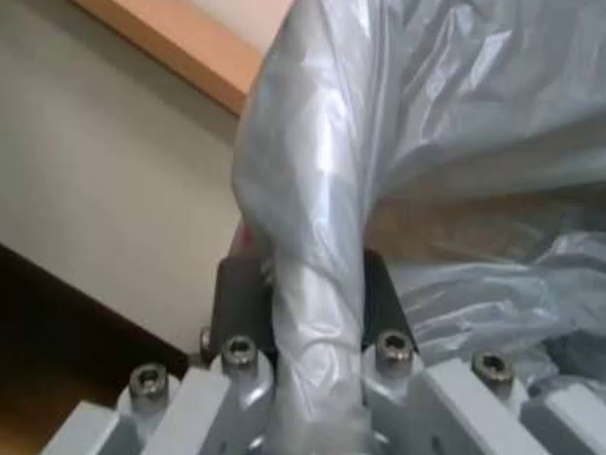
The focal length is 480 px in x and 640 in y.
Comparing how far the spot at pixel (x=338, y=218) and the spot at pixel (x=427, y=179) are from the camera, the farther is the spot at pixel (x=427, y=179).
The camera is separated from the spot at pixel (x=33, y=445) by 0.50 metres.
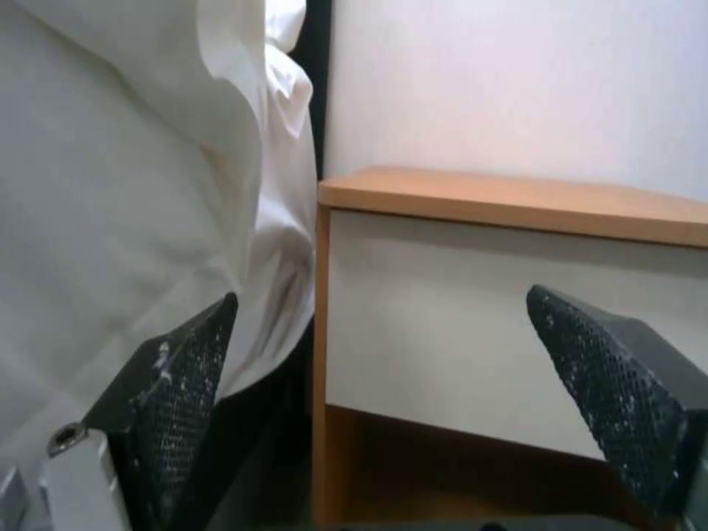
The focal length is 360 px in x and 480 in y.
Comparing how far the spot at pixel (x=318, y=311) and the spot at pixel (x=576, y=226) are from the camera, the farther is the spot at pixel (x=318, y=311).
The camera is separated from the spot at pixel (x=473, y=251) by 0.31 metres.
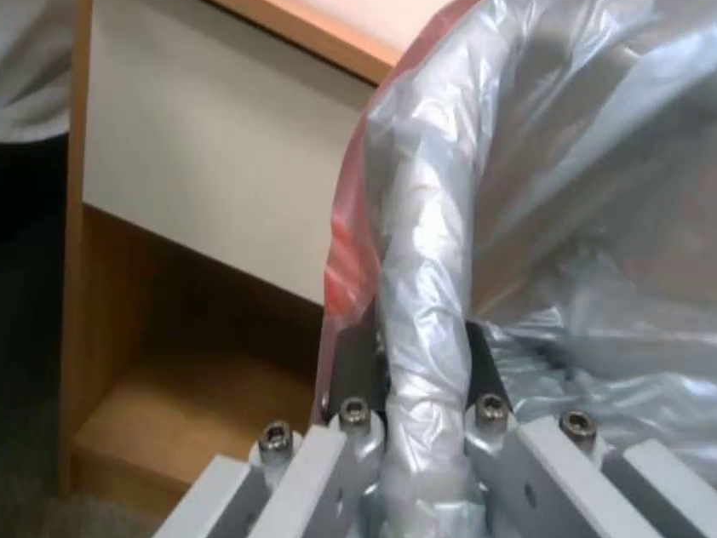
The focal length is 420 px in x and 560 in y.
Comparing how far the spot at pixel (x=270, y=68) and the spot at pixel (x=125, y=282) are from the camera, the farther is the spot at pixel (x=125, y=282).
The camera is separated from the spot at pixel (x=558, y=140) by 0.14 metres.
